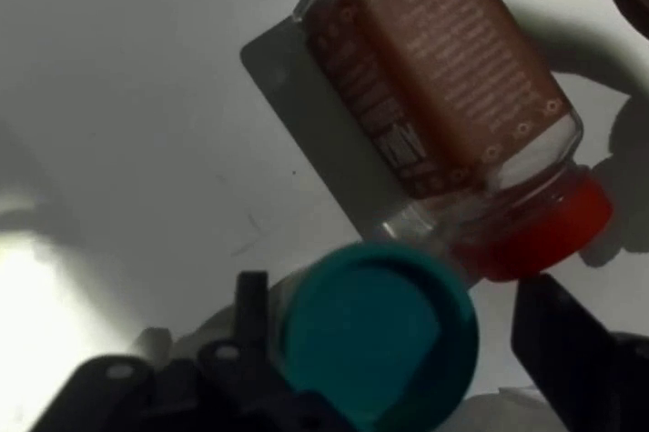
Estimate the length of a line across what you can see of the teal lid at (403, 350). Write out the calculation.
True size ≈ 5.2 cm
Edge pixels: (301, 279), (466, 393)
Apparent size = √((466 - 301)² + (393 - 279)²) = 201 px
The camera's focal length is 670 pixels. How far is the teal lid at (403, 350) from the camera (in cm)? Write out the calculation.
Depth = focal length · true size / apparent size = 670 · 5.2 / 201 = 17.3 cm
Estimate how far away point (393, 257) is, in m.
0.168
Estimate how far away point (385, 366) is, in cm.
16.6
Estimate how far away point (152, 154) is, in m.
0.212
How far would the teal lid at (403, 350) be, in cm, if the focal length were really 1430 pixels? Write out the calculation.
Depth = focal length · true size / apparent size = 1430 · 5.2 / 201 = 37.0 cm
